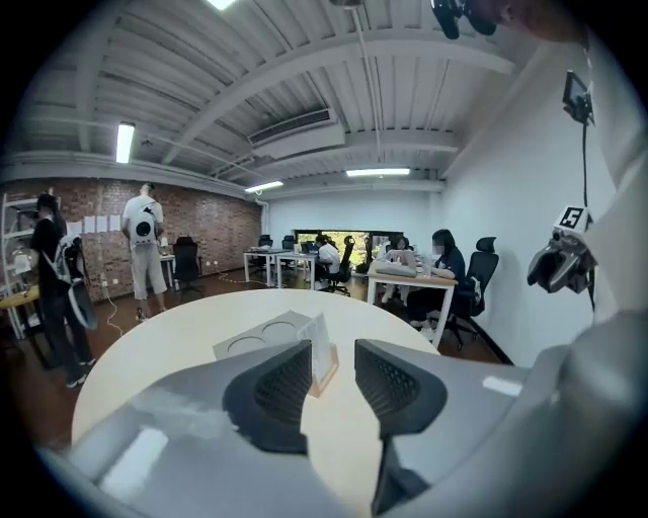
Estimate the distance from the camera to the surface at [454, 203].
[A] 407 cm [B] 67 cm [C] 223 cm [D] 123 cm
Answer: [C] 223 cm
Of the surface at [226, 222] and the surface at [256, 299], is the latter farther from the camera?
[A] Yes [B] No
Answer: [B] No
Where along the depth axis is the surface at [436, 309], counting from the camera?
[A] 80 cm [B] 133 cm
Answer: [B] 133 cm
How much distance separates the camera from the surface at [338, 333]?
[A] 21 cm [B] 45 cm
Answer: [B] 45 cm
I need to know which is nearer the camera, the surface at [346, 336] or the surface at [221, 246].
[A] the surface at [221, 246] [B] the surface at [346, 336]
Answer: [B] the surface at [346, 336]
Based on this photo, what's the distance between the surface at [454, 203] and the surface at [226, 222]?
[A] 892 cm [B] 546 cm [C] 335 cm
Answer: [B] 546 cm
